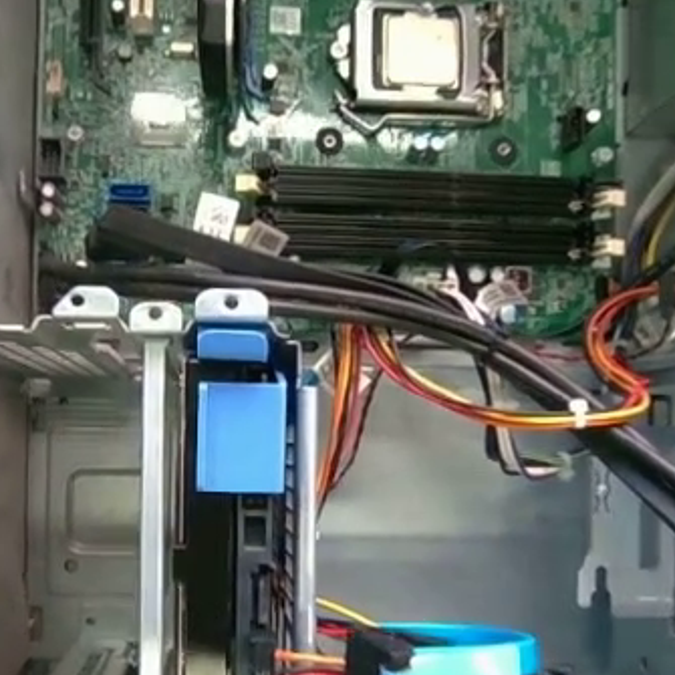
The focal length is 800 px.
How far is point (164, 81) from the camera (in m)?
0.328
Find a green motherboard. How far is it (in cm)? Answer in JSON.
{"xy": [129, 119], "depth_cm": 32.7}
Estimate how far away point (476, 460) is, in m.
0.353
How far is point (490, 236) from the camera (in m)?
0.330
